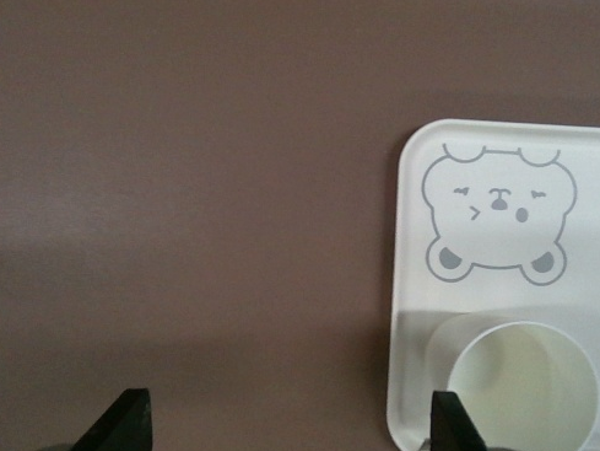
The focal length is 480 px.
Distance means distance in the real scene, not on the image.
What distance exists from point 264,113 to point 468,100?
0.135m

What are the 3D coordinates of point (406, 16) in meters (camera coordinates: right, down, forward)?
(0.071, -0.138, 0.314)

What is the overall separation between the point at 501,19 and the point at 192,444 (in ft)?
1.141

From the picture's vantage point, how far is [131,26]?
12.51 inches

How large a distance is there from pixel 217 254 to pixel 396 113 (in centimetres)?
15.0

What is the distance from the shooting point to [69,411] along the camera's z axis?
0.313m

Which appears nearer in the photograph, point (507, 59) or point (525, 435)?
point (525, 435)

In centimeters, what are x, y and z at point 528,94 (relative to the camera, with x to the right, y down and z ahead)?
(15.2, -8.8, 31.1)

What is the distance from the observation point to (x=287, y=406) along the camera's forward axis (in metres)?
0.310

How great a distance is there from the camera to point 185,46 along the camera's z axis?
12.47 inches

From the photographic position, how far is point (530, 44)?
312mm

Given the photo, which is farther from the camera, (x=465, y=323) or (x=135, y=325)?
(x=135, y=325)

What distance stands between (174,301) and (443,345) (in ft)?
0.561

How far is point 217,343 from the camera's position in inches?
12.26

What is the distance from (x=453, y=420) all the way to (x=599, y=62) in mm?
293

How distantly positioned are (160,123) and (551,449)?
1.002 ft

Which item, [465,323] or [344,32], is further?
[344,32]

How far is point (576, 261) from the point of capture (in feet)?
1.005

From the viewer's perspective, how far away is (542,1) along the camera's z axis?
1.025ft

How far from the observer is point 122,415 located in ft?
0.432

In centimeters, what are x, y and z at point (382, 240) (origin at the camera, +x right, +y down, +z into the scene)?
(5.4, 1.0, 31.1)
